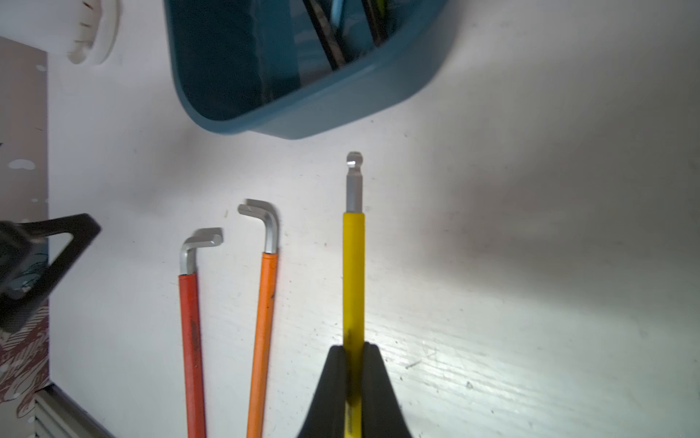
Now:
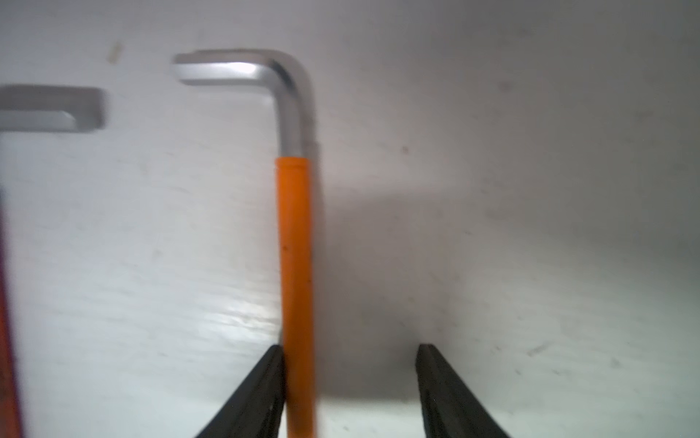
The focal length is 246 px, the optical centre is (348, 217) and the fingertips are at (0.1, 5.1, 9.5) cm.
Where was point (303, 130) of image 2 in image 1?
[275, 239]
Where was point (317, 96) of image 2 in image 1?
[286, 223]
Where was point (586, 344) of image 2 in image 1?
[443, 366]
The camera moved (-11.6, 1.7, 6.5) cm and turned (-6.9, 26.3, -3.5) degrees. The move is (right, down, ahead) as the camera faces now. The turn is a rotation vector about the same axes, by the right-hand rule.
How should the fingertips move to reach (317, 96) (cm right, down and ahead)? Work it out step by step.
Same point in image 1: (286, 223)
Lens distortion: small
Corrected for the turn = (286, 223) rotated by (6.9, -26.3, 3.5) degrees = (138, 181)
Shift in x = 138 - 317 = -179 px
Pixels from centre = 138 - 348 = -210 px
Depth = (focal length × move right - pixels from centre × move ahead) / shift = (246 × (-11.6) - (-210) × 6.5) / (-179) = (-2853.6 - (-1365)) / (-179) = -1488.6 / (-179) = 8.3 cm
Right of the camera ≈ -1.1 cm
Down from the camera ≈ -3.8 cm
Offset = (right, down, depth) - fingertips = (-1.1, -3.8, 8.3) - (0.1, 5.1, 9.5) = (-1.2, -8.9, -1.2) cm
Between the fingers? no
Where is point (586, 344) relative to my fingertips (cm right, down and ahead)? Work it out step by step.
Same point in image 1: (443, 366)
Lens distortion: small
Corrected for the turn = (443, 366) rotated by (6.9, -26.3, 3.5) degrees = (316, 323)
Shift in x = 316 - 586 = -270 px
Pixels from centre = 316 - 348 = -32 px
Depth = (focal length × move right - pixels from centre × move ahead) / shift = (246 × (-11.6) - (-32) × 6.5) / (-270) = (-2853.6 - (-208)) / (-270) = -2645.6 / (-270) = 9.8 cm
Right of the camera ≈ 9.5 cm
Down from the camera ≈ 4.7 cm
Offset = (right, down, depth) - fingertips = (9.5, 4.7, 9.8) - (0.1, 5.1, 9.5) = (9.4, -0.4, 0.3) cm
Between the fingers? no
